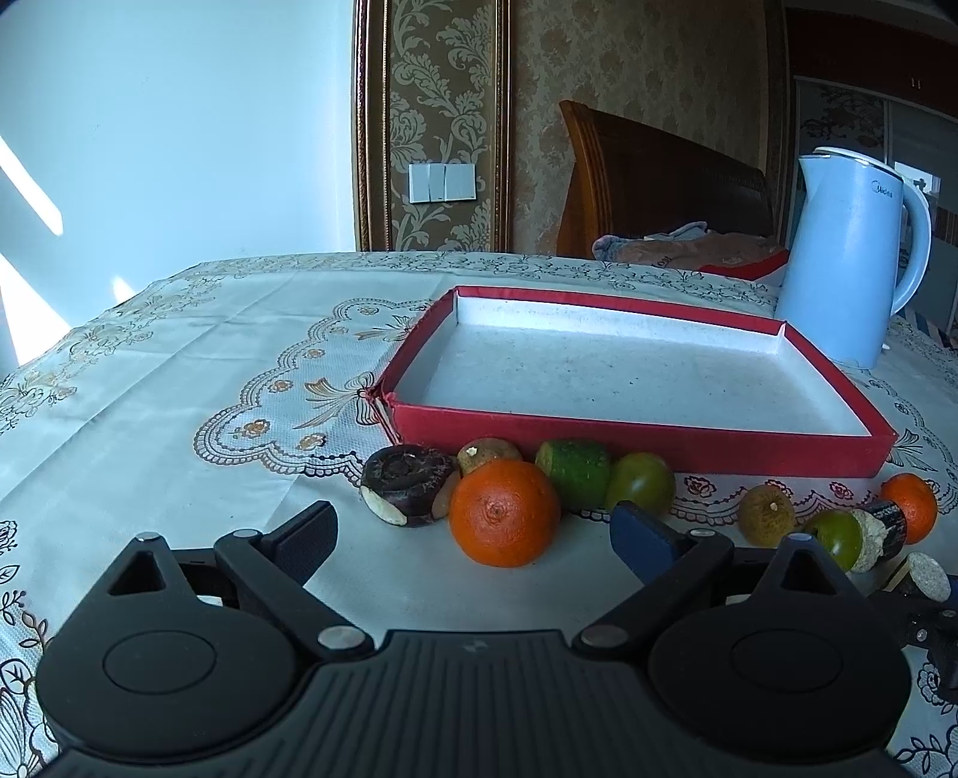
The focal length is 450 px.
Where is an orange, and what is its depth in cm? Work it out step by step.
Position in the image: (503, 511)
Edges: (457, 543), (552, 486)
Apparent size = sqrt((552 - 457)^2 + (543 - 486)^2) = 111 px
Actual size ≈ 4.3 cm
Depth = focal length * actual size / apparent size = 450 * 4.3 / 111 = 17.4 cm
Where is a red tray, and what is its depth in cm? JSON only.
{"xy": [646, 443], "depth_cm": 21.1}
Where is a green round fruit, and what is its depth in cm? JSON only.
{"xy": [640, 480], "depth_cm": 18.2}
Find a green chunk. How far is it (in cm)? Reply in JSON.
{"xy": [573, 472], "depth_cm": 18.7}
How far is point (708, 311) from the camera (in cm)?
36.0
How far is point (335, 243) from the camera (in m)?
0.89
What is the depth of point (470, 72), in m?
0.86
